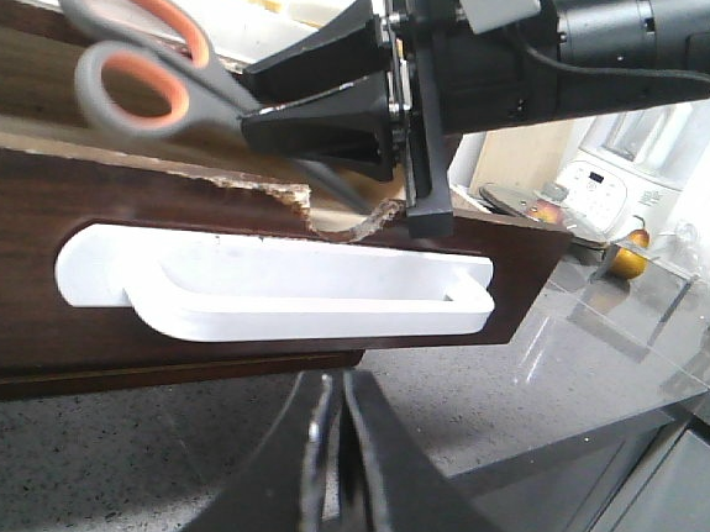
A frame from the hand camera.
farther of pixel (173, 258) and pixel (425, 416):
Pixel (425, 416).
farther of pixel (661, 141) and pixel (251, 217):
Pixel (661, 141).
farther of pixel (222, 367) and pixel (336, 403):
Pixel (222, 367).
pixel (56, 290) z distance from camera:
19 cm.
